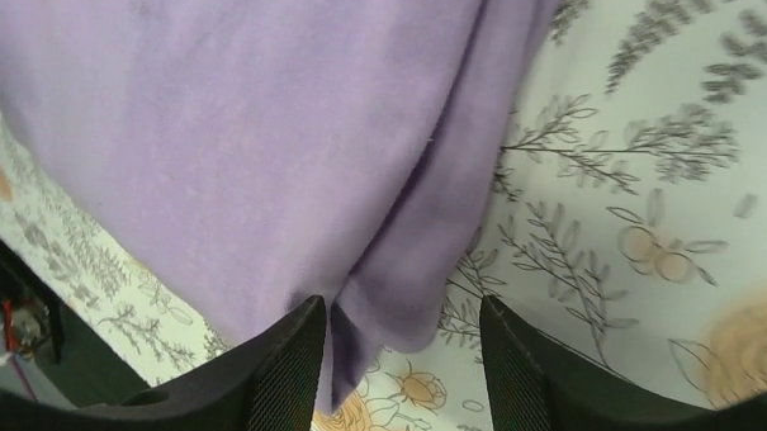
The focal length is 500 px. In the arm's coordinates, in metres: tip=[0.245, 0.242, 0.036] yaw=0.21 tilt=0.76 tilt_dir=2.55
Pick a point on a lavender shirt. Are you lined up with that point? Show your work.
Lavender shirt: pixel (274, 110)
Spot straight below the gripper: (416, 296)
Error right in the picture: about -0.040 m
Error up in the picture: about 0.056 m
Picture right, in the arm's axes = (cos(yaw), sin(yaw)) = (cos(0.21), sin(0.21)) = (0.978, 0.208)
Picture up, in the arm's axes = (-sin(yaw), cos(yaw)) = (-0.208, 0.978)
Move = error right * picture right + error up * picture up = -0.040 * (0.978, 0.208) + 0.056 * (-0.208, 0.978) = (-0.051, 0.046) m
Goal = tip + move = (0.245, 0.242) + (-0.051, 0.046) = (0.194, 0.288) m
Distance to move = sqrt((-0.051)^2 + 0.046^2) = 0.069 m
Lined up (within 0.02 m)? 0.069 >= 0.02, so no
